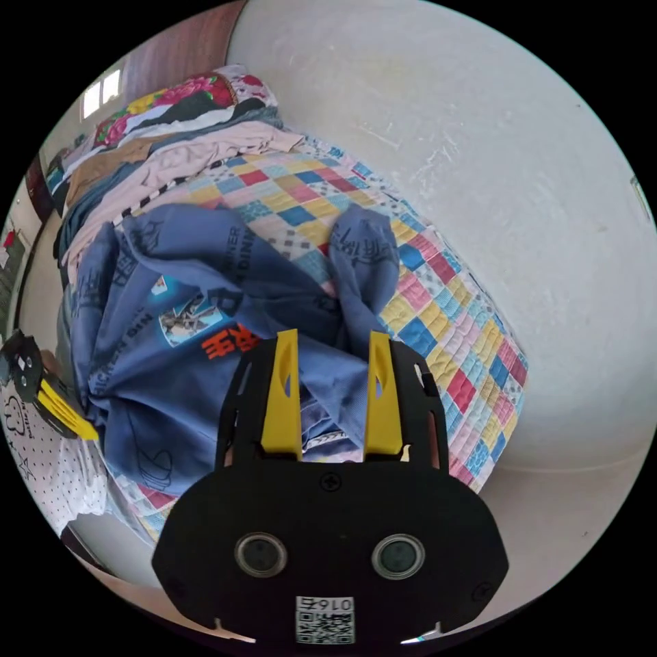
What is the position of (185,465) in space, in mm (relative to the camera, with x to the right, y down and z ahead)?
(-177, 159, 159)

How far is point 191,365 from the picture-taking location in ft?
0.630

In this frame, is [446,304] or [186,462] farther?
[446,304]

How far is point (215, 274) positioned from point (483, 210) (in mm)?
549

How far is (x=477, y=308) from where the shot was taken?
1.232ft

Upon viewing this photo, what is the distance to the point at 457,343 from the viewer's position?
0.330m

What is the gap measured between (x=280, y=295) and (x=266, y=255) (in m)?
0.071

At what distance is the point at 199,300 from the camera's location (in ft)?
0.695

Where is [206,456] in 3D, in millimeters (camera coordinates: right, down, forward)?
(-149, 147, 173)

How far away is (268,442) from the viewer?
6.0 cm

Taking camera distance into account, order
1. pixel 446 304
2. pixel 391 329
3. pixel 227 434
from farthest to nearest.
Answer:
pixel 446 304 → pixel 391 329 → pixel 227 434

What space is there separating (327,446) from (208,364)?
0.178 metres

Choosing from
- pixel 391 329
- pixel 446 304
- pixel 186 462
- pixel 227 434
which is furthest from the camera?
pixel 446 304

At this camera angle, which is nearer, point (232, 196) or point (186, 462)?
point (186, 462)

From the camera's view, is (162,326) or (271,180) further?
(271,180)

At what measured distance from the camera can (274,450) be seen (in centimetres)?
5.9

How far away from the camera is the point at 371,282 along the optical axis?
30.7 centimetres

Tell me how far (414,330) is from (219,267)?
327 mm

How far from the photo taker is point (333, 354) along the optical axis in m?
0.205

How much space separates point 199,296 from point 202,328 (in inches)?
1.80

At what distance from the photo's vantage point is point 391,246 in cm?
33.8

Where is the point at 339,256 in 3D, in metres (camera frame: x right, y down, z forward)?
(0.015, -0.127, 0.299)

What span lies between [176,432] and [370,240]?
44.0cm
